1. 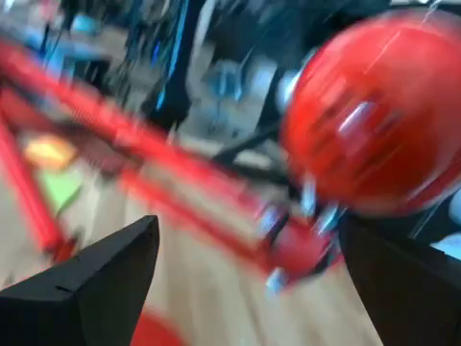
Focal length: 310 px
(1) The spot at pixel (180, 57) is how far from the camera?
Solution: 60.7 centimetres.
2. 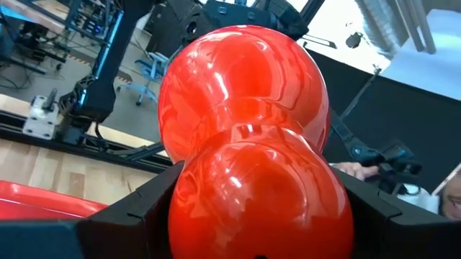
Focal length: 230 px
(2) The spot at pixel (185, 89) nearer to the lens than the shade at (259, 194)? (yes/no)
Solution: No.
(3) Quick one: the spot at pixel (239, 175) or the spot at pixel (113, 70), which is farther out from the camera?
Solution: The spot at pixel (113, 70).
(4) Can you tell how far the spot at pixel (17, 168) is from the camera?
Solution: 41.2 centimetres.
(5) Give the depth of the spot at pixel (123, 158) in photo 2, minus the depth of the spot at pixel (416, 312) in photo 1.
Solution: 51.2 centimetres.
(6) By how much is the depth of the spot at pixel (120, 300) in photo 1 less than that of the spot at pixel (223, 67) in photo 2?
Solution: 2.6 centimetres.
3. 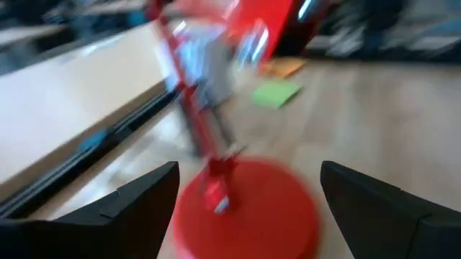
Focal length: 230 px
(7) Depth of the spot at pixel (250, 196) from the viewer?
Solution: 23.2 centimetres.
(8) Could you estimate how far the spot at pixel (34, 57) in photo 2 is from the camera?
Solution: 254.6 centimetres.
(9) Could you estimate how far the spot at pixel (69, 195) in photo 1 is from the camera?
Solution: 46.7 centimetres.
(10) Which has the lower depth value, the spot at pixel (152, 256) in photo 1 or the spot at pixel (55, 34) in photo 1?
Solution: The spot at pixel (152, 256) in photo 1.
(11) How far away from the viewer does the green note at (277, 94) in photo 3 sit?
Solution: 44.8 centimetres.
